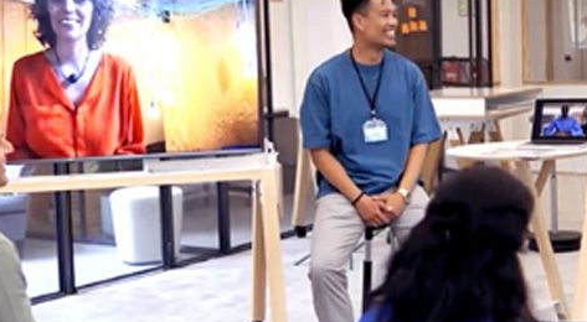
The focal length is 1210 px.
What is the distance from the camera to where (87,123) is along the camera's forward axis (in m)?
4.56

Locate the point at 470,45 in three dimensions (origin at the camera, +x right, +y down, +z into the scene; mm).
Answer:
(1504, -984, 10185)

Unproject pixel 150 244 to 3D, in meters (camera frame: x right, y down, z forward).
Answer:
(-0.79, 0.46, 6.83)

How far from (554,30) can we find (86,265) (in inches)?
215

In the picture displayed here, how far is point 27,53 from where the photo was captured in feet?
14.8

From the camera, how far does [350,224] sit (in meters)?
4.51

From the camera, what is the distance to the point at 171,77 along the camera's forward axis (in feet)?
15.2

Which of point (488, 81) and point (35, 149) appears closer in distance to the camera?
point (35, 149)

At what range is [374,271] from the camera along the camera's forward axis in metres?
5.76

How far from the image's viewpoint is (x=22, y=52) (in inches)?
178

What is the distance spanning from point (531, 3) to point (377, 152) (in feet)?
20.9

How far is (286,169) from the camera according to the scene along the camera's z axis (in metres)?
7.96

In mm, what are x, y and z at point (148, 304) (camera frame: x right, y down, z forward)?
(-704, 697, 5990)

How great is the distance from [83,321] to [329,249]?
1.71 meters

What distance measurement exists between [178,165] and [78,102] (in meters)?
0.46

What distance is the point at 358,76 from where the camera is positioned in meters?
4.59

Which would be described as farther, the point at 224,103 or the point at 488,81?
the point at 488,81

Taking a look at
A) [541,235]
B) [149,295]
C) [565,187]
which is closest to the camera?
[541,235]

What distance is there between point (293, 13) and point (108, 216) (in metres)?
1.82

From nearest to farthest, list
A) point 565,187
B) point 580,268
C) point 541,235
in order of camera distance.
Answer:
point 580,268 < point 541,235 < point 565,187

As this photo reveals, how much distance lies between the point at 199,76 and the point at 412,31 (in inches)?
193

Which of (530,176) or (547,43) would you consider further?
(547,43)

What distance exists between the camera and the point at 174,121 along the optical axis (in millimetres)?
4643
